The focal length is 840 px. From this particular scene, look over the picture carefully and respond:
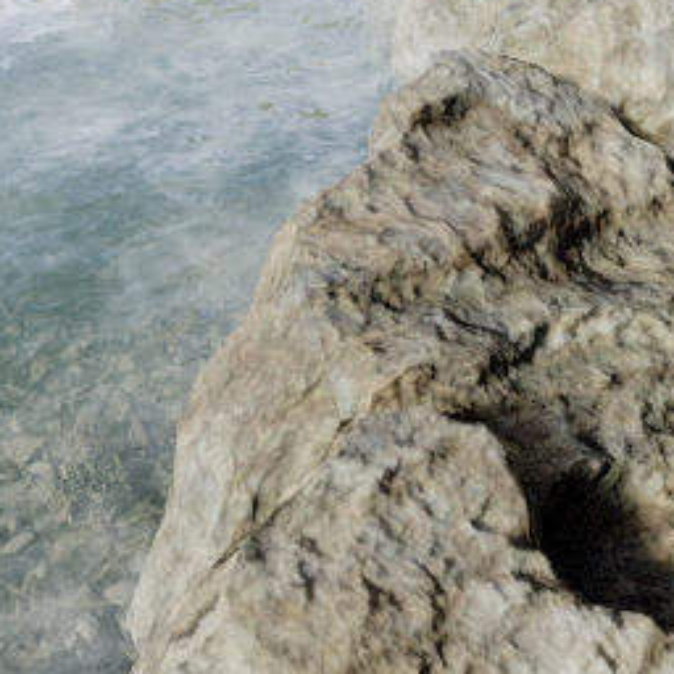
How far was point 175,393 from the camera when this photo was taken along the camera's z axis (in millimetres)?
5193

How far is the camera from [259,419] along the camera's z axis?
2897mm

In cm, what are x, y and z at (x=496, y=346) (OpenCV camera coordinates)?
(57, 3, 287)

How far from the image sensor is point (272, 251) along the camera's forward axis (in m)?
3.23

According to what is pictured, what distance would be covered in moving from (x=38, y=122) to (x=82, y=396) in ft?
18.7

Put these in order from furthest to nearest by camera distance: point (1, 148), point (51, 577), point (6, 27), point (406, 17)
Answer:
point (6, 27) → point (1, 148) → point (406, 17) → point (51, 577)

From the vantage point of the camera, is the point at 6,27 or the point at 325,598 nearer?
the point at 325,598

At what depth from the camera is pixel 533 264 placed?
10.7 feet

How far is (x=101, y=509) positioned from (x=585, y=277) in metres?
2.72

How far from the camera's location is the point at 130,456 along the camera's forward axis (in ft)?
15.9

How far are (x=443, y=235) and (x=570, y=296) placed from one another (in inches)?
21.1

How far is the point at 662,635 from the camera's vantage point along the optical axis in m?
2.07

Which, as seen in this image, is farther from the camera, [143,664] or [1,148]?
[1,148]

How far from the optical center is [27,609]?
415 centimetres

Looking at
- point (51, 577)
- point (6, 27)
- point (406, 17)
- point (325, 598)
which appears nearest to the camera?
point (325, 598)

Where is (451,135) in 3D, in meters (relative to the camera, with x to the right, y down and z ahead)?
(0.52, -0.88, 3.65)

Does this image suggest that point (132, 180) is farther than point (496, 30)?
Yes

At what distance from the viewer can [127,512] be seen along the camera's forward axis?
14.7 feet

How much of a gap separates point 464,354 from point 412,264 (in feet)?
1.46

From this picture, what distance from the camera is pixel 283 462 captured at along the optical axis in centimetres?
283

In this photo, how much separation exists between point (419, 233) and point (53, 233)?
573cm

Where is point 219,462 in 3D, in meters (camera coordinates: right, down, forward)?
(-0.37, 0.42, 2.94)

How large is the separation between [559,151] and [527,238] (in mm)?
670
